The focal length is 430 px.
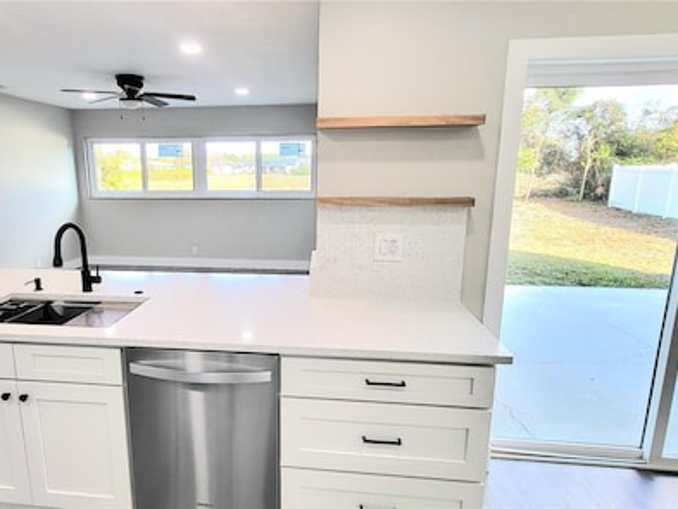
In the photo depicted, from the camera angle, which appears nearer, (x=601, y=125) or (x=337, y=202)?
(x=337, y=202)

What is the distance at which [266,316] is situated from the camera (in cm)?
164

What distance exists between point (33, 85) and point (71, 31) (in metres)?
2.17

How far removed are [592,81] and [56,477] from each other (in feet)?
8.75

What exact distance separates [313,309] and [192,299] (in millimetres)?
539

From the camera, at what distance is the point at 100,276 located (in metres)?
2.03

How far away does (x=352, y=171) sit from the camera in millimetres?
1805

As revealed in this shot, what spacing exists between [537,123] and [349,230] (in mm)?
978

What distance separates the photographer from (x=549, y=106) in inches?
80.7

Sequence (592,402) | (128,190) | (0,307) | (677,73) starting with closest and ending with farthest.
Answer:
(0,307) < (677,73) < (592,402) < (128,190)

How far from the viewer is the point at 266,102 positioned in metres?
5.69

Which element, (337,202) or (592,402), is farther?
(592,402)

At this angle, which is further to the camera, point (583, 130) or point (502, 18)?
point (583, 130)

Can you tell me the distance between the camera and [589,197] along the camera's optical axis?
2187 millimetres

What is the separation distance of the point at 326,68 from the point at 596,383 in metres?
2.11

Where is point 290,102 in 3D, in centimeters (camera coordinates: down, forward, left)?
(-204, 576, 69)

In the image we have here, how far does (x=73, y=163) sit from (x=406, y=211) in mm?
5973

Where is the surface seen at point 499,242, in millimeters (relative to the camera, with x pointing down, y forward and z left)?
(-49, 1901, -637)

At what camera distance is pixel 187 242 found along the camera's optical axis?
618cm

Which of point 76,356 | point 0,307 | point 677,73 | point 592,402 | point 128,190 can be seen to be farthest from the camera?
point 128,190

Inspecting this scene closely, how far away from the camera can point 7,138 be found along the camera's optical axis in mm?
4564

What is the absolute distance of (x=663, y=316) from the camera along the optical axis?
2.25m

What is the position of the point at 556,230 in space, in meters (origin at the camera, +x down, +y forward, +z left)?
(-0.11, 2.20, -0.98)
